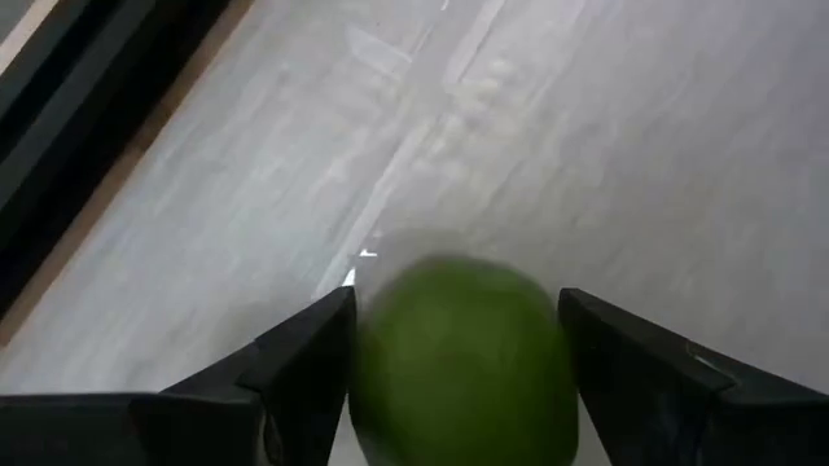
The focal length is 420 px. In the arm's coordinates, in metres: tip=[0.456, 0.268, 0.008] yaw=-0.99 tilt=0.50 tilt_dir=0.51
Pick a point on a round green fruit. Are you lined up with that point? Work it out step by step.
Round green fruit: pixel (465, 356)
Spot straight below the gripper: (457, 310)
Error right in the picture: about -0.002 m
Error up in the picture: about -0.008 m
Picture right, in the arm's axes = (cos(yaw), sin(yaw)) = (cos(-0.99), sin(-0.99)) = (0.549, -0.836)
Picture up, in the arm's axes = (-sin(yaw), cos(yaw)) = (0.836, 0.549)
Move = error right * picture right + error up * picture up = -0.002 * (0.549, -0.836) + (-0.008) * (0.836, 0.549) = (-0.008, -0.003) m
New position = tip + move = (0.456, 0.268) + (-0.008, -0.003) = (0.448, 0.265) m
Length of the move = sqrt((-0.008)^2 + (-0.003)^2) = 0.009 m
Lined up (within 0.02 m)? 0.009 < 0.02, so yes
